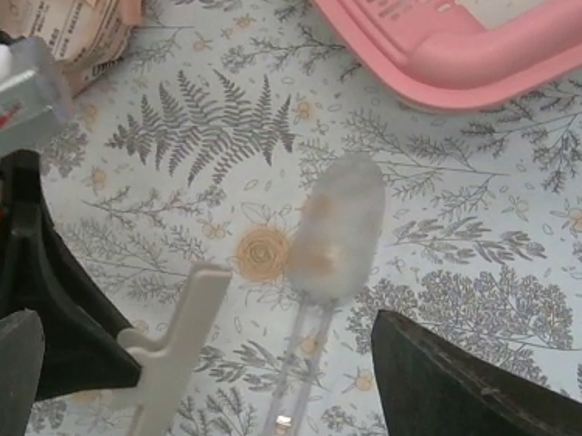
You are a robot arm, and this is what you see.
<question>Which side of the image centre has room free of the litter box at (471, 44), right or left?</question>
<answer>left</answer>
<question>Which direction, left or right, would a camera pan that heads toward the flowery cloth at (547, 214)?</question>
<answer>right</answer>
